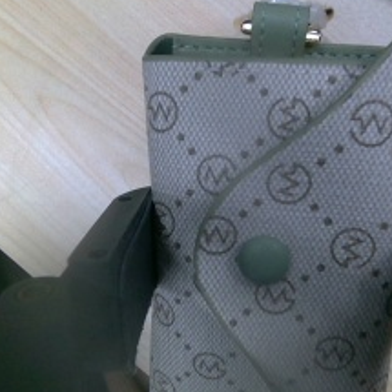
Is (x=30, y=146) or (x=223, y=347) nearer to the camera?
(x=223, y=347)

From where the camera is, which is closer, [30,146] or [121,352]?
[121,352]

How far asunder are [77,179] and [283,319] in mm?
118

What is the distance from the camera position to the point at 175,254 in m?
0.083

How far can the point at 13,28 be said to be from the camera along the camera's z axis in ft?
0.529

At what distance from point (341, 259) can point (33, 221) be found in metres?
0.147

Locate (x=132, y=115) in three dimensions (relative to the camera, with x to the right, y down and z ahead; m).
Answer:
(-0.025, -0.031, 0.158)

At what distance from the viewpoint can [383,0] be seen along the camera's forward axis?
4.92 inches

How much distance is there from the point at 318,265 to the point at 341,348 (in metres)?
0.019

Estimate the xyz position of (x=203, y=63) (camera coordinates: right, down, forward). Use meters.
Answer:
(0.001, -0.024, 0.070)

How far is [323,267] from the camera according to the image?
0.074m

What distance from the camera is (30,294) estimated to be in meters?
0.068

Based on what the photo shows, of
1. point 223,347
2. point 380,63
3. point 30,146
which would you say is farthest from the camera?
point 30,146

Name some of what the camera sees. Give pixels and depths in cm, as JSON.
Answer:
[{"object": "patterned key pouch", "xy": [292, 199], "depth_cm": 7.2}]

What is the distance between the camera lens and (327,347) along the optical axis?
79 mm

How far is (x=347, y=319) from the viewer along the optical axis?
0.251ft

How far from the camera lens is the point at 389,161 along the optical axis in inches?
2.64
